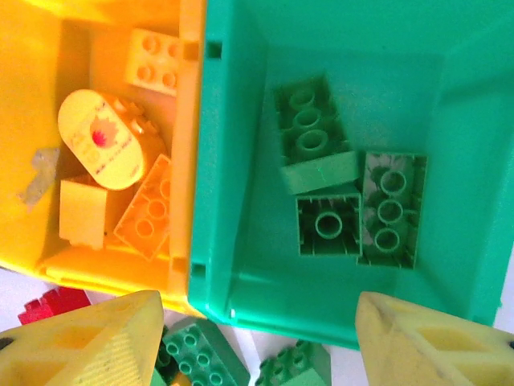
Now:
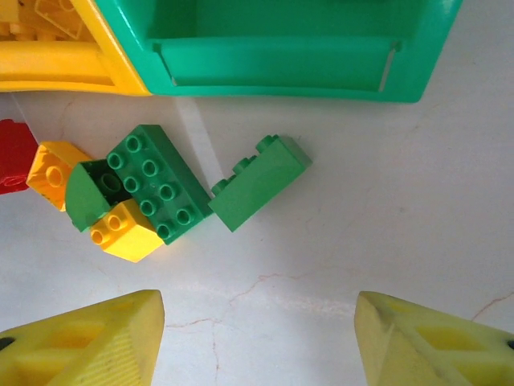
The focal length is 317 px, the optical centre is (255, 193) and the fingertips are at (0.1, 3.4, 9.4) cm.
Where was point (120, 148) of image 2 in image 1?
[178, 339]
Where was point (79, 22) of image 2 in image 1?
[153, 250]
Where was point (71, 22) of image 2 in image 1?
[145, 246]
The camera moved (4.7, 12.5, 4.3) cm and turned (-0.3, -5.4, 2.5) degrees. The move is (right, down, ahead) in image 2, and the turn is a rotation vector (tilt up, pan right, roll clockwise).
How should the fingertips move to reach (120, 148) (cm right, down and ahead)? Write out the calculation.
In image 1: (178, 339)
Lens distortion: small
Without the rotation = (178, 339) rotated by (0.3, 5.4, -2.5) degrees = (215, 337)
Shift in y = 337 − 148 = 189 px
Pixels from centre = 337 − 193 = 144 px
Depth = (focal length × move down − pixels from centre × move ahead) / shift = (317 × 12.5 − 144 × 4.3) / 189 = (3962.5 − 619.2) / 189 = 3343.3 / 189 = 17.7 cm
Right of the camera = (x − centre x) × depth / focal length = (120 − 255) × 17.7 / 317 = -7.5 cm
Down from the camera = (y − centre y) × depth / focal length = (148 − 193) × 17.7 / 317 = -2.5 cm
Offset = (right, down, depth) − fingertips = (-7.5, -2.5, 17.7) − (0.1, 3.4, 9.4) = (-7.6, -5.9, 8.3) cm
Would closing now pinch that exact spot? no
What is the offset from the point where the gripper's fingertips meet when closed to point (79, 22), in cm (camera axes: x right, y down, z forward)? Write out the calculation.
In image 1: (153, 250)
Lens distortion: small
Without the rotation = (153, 250) rotated by (0.3, 5.4, -2.5) degrees = (188, 251)
Shift in y = 251 − 22 = 229 px
Pixels from centre = 251 − 193 = 58 px
Depth = (focal length × move down − pixels from centre × move ahead) / shift = (317 × 12.5 − 58 × 4.3) / 229 = (3962.5 − 249.4) / 229 = 3713.1 / 229 = 16.2 cm
Right of the camera ≈ -9.1 cm
Down from the camera ≈ -8.9 cm
Offset = (right, down, depth) − fingertips = (-9.1, -8.9, 16.2) − (0.1, 3.4, 9.4) = (-9.2, -12.3, 6.8) cm
Would closing now pinch that exact spot? no
